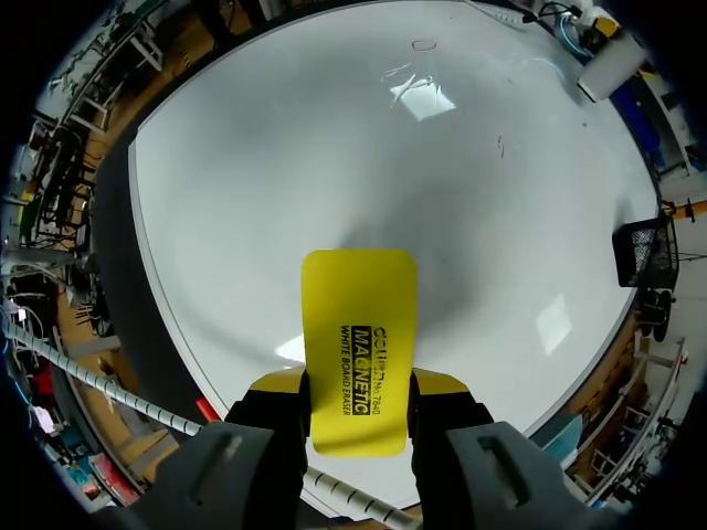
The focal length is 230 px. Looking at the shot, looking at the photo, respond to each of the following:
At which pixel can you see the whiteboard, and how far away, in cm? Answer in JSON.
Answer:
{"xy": [387, 166], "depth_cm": 16.0}

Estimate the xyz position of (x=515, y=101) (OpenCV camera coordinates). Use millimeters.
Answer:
(172, -186, 160)

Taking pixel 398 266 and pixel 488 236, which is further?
pixel 488 236

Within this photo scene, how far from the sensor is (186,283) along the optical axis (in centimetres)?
15.9

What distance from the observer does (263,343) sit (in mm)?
157

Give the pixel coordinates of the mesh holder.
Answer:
[644, 253]

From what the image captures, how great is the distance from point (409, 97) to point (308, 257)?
0.18 m

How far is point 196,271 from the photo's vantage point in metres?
0.16

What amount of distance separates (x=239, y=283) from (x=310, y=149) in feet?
0.38

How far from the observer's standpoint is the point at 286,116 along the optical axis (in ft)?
0.54

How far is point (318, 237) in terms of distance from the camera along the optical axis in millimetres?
159

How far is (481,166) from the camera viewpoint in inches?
6.28

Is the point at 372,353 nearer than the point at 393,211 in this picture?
Yes

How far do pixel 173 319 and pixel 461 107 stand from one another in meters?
0.33

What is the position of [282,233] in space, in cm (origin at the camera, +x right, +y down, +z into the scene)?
(-5.5, -2.6, 16.0)

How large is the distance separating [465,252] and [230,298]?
0.18 metres

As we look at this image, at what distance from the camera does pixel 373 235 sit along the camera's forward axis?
15.9 centimetres

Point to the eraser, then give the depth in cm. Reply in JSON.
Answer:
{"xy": [361, 330], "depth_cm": 8.8}

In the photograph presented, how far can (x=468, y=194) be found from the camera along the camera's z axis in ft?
0.52
